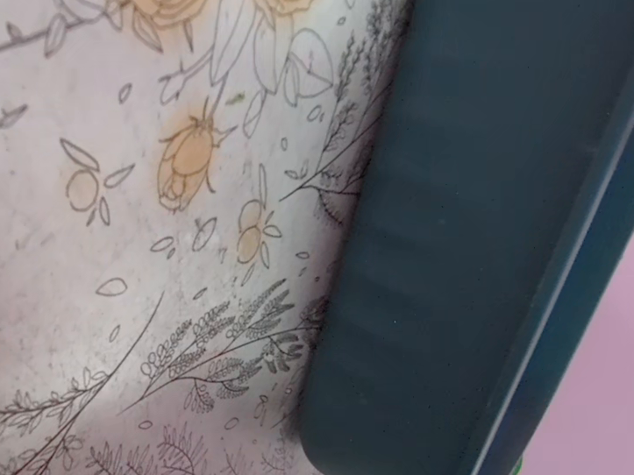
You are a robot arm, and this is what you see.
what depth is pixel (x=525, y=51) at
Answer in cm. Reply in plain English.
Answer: 17.8 centimetres from the camera.
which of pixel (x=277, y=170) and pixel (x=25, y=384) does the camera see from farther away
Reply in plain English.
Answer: It's pixel (x=277, y=170).
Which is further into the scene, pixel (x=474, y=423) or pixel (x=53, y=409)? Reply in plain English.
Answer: Probably pixel (x=474, y=423).
